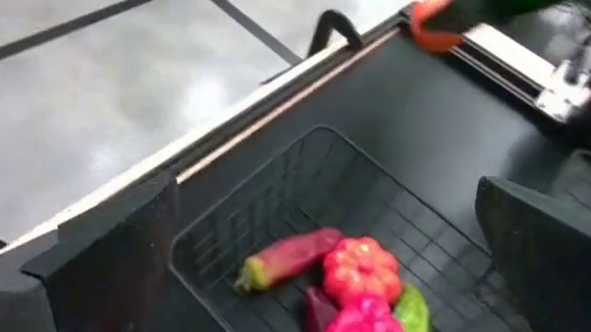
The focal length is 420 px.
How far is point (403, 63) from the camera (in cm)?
74.8
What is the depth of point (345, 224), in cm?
52.0
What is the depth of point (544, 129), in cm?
70.4
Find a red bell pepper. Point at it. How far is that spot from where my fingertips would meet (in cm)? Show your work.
Where the fingertips would meet: at (333, 198), depth ≈ 11.0 cm
Red bell pepper: at (359, 264), depth ≈ 42.4 cm
Ahead = object depth - fingertip depth = 42.4 - 11.0 = 31.4 cm
Right of the fingertips ≈ 5.6 cm
Down from the fingertips ≈ 12.3 cm
Straight-line distance = √(ahead² + right² + down²) = √(31.4² + 5.6² + 12.3²) = 34.2 cm
